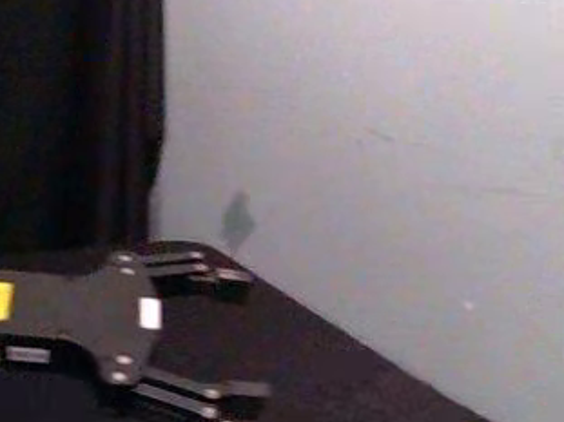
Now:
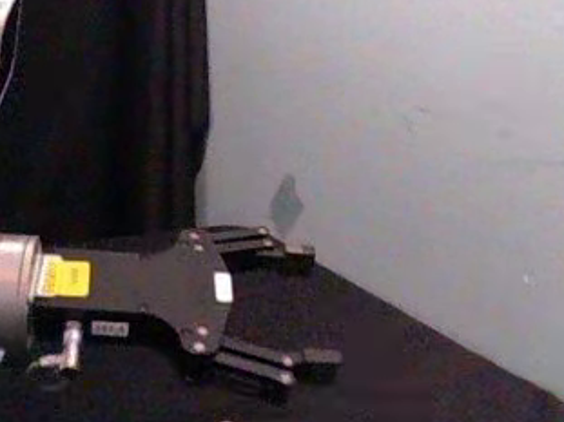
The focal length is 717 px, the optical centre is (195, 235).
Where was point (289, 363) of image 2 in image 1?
[213, 395]
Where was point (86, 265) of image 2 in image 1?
[7, 287]
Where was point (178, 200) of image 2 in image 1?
[131, 213]
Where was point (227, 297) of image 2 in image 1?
[154, 324]
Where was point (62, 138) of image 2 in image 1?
[14, 145]
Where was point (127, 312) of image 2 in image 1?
[47, 338]
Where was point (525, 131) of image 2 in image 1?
[470, 157]
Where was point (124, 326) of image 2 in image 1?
[43, 353]
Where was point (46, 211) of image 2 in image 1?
out of view
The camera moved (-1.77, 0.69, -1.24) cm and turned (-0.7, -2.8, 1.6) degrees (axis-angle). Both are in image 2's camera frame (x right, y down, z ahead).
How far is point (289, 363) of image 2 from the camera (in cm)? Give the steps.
Match in image 1: (213, 395)
Lens distortion: small
Without the rotation = (213, 395) rotated by (0.7, 2.8, -1.6) degrees = (252, 385)
Parallax in x = 252 - 289 = -37 px
Pixels from centre = 252 - 195 = 57 px
Depth = (focal length * move right - pixels from centre * move ahead) / parallax = (717 * (-1.77) - 57 * (-1.24)) / (-37) = (-1269.09 - (-70.68)) / (-37) = -1198.41 / (-37) = 32.4 cm
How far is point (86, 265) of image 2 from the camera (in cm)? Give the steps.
Match in image 1: (7, 287)
Lens distortion: small
Without the rotation = (7, 287) rotated by (0.7, 2.8, -1.6) degrees = (46, 282)
Parallax in x = 46 - 86 = -40 px
Pixels from centre = 46 - 195 = -149 px
Depth = (focal length * move right - pixels from centre * move ahead) / parallax = (717 * (-1.77) - (-149) * (-1.24)) / (-40) = (-1269.09 - 184.76) / (-40) = -1453.85 / (-40) = 36.3 cm
